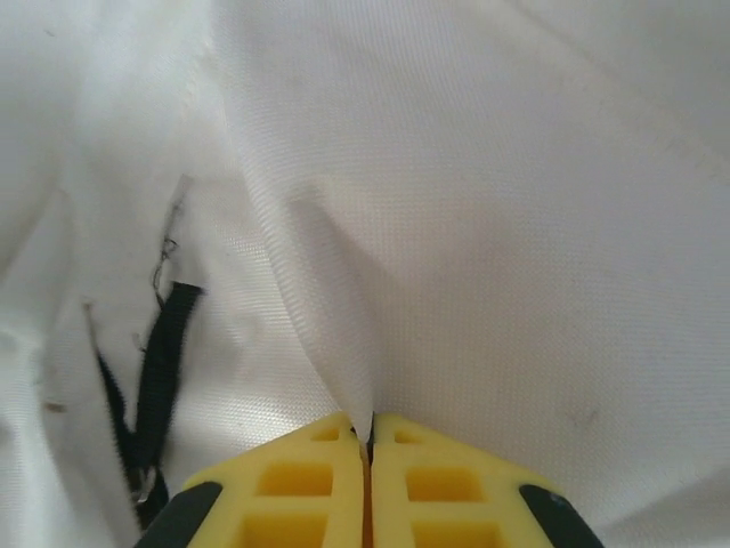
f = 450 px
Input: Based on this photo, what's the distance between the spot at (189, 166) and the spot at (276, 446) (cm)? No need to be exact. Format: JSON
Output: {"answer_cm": 9}
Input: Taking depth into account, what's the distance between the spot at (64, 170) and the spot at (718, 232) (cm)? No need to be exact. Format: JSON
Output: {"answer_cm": 18}
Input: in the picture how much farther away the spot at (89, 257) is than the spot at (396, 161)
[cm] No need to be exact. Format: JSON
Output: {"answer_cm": 3}
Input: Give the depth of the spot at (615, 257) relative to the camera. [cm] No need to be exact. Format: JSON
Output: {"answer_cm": 10}
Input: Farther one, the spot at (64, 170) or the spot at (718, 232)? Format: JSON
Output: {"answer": "spot at (64, 170)"}
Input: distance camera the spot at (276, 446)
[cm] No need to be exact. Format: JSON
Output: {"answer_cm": 7}
